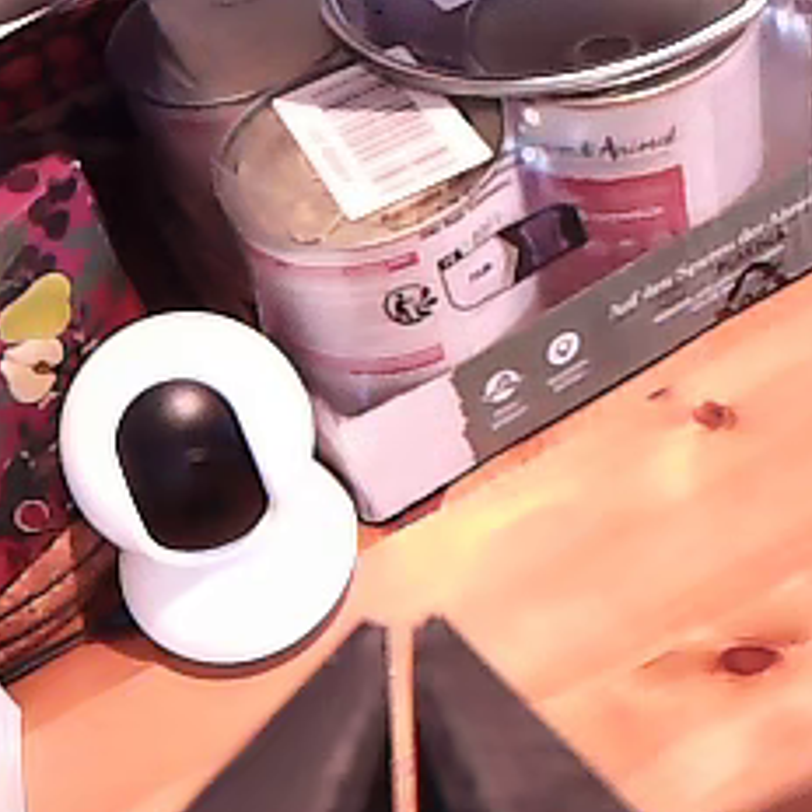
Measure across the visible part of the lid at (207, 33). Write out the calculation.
Physical size: about 7.6 cm
Endpoints: (110, 55), (316, 10)
Apparent size = sqrt((316 - 110)^2 + (55 - 10)^2) = 211 px
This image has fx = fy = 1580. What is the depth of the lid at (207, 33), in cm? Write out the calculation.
Depth = focal length * physical size / apparent size = 1580 * 7.6 / 211 = 56.9 cm
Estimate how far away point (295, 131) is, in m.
0.531
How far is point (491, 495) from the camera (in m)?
0.563
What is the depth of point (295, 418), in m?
0.513
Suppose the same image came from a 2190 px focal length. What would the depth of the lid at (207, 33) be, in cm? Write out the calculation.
Depth = focal length * physical size / apparent size = 2190 * 7.6 / 211 = 78.9 cm
